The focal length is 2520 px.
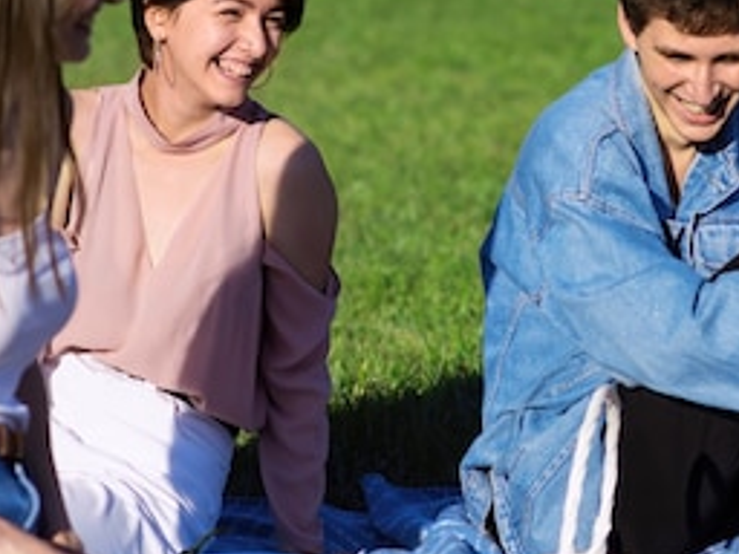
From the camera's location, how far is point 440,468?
687cm

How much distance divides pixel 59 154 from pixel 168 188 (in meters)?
1.58

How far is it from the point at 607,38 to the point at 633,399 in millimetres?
12776

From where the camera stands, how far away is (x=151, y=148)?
5.84 metres

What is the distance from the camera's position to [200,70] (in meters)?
5.68

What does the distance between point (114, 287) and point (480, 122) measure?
8086mm

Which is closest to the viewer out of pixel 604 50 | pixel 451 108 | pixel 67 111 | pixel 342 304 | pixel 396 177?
pixel 67 111

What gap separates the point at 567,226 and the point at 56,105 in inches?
61.2

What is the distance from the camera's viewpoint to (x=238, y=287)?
228 inches

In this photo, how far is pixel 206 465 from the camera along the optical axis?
5735 millimetres

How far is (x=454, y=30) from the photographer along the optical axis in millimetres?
18535

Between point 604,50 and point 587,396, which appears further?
point 604,50

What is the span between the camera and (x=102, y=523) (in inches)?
213

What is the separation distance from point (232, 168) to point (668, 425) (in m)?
1.16

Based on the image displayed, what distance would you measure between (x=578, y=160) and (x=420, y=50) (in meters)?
11.8

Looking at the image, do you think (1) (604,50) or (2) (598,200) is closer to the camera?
(2) (598,200)

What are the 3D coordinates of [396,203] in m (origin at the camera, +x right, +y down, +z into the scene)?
(0.12, -0.32, 10.95)

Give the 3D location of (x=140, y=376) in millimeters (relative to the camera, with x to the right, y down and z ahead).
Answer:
(-522, 227, 5792)

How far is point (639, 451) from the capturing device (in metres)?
5.60

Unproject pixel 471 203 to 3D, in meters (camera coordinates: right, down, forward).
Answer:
(0.45, -0.32, 11.02)

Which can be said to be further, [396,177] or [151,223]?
[396,177]

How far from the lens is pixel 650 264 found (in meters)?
5.31

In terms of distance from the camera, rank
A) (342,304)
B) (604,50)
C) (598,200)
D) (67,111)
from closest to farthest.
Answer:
(67,111) → (598,200) → (342,304) → (604,50)
